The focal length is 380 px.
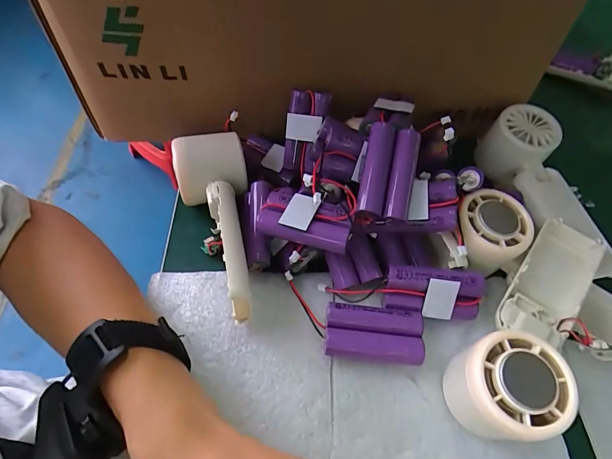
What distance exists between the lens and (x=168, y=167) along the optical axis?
115.3cm

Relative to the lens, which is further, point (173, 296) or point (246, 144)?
point (246, 144)

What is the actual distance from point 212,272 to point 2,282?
0.145 meters

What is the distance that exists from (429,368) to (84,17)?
0.344 m

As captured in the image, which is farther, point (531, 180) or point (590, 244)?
point (531, 180)

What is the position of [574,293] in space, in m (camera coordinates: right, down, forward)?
(0.184, 0.044, 0.259)

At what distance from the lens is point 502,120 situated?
13.37 inches

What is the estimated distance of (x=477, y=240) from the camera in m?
0.267

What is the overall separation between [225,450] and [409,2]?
30.4cm

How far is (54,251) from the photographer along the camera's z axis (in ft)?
0.845

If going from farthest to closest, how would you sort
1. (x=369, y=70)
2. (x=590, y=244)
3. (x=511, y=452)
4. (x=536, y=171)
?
(x=369, y=70) > (x=536, y=171) > (x=590, y=244) > (x=511, y=452)

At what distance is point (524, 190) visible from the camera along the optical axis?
1.070 ft

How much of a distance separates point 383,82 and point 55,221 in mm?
327

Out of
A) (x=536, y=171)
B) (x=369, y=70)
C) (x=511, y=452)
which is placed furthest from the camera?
(x=369, y=70)

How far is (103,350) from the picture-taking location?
20.0cm

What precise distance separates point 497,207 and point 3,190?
348 millimetres

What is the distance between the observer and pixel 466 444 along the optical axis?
23.6cm

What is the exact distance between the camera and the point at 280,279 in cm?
29.2

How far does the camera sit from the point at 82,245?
273 millimetres

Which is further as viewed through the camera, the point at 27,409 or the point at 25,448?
the point at 27,409

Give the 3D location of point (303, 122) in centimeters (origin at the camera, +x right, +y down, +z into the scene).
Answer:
(-0.2, -9.1, 32.4)

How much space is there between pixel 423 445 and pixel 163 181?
1.123 metres

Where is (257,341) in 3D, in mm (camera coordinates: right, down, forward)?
(-34, 78, 264)
